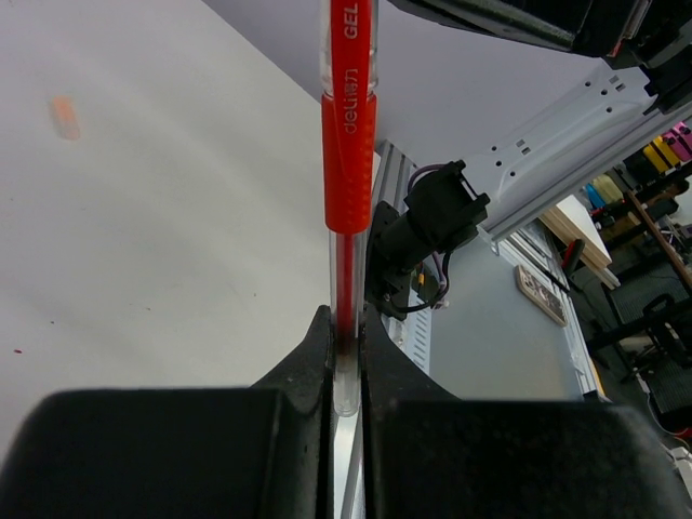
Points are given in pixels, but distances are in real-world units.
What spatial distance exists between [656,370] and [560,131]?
4435mm

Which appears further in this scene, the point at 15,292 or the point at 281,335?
the point at 281,335

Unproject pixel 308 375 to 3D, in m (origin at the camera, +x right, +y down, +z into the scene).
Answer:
(-0.009, 0.023, 0.087)

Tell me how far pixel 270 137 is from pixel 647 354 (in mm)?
4514

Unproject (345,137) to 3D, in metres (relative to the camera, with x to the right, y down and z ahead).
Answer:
(-0.001, -0.023, 0.080)

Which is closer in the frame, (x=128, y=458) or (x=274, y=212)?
(x=128, y=458)

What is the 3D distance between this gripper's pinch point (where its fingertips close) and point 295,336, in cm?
25.4

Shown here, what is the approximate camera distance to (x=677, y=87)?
15.75 inches

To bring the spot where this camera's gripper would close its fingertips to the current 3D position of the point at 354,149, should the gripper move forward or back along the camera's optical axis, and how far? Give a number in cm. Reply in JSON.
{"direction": "back", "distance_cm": 6.8}

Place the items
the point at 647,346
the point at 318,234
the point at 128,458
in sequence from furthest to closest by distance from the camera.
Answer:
the point at 647,346 → the point at 318,234 → the point at 128,458

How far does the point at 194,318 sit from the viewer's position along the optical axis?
335 mm

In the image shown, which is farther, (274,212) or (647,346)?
(647,346)

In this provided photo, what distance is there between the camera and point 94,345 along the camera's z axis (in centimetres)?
27.7

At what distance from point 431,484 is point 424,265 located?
596 millimetres

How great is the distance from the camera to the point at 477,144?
77.0 cm

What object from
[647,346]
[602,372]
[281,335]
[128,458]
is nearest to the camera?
[128,458]

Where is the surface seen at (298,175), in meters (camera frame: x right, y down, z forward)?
(-0.067, -0.109, 0.540)

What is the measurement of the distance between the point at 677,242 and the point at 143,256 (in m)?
4.11

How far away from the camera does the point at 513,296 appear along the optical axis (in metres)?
0.78

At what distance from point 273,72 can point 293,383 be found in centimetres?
65.3

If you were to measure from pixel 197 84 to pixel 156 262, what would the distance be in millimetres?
269

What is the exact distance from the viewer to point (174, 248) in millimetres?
358

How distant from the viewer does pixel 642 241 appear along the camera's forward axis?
4.12m

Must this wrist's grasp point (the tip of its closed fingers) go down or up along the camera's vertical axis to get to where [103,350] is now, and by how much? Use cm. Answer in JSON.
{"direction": "down", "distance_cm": 4.0}

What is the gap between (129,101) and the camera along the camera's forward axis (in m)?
0.41

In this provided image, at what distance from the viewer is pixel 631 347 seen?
396.1cm

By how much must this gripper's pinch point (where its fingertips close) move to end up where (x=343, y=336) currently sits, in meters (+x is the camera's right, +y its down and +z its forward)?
(-0.001, 0.001, -0.036)
